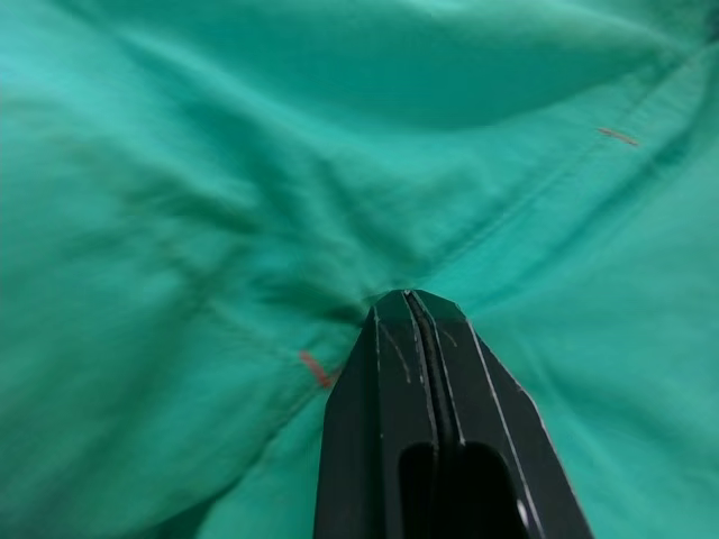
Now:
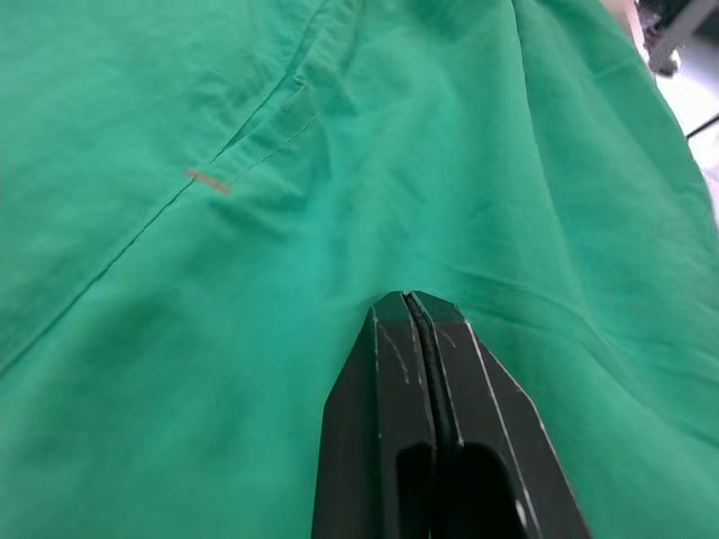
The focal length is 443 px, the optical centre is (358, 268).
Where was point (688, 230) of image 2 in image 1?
out of view
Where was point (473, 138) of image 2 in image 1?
out of view
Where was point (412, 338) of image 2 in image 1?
on the gripper
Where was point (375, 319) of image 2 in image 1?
on the gripper
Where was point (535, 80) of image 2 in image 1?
out of view
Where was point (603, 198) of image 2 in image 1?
out of view
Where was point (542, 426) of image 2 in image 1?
on the gripper
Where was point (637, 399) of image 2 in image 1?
out of view
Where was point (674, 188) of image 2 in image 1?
out of view
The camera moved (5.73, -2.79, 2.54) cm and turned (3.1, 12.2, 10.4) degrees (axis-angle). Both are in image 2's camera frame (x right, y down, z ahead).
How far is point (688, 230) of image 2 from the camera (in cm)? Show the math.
In image 1: out of view, so can't triangulate
Depth ≈ 12.1 cm
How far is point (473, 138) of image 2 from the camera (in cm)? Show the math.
In image 1: out of view, so can't triangulate
Depth ≈ 12.7 cm
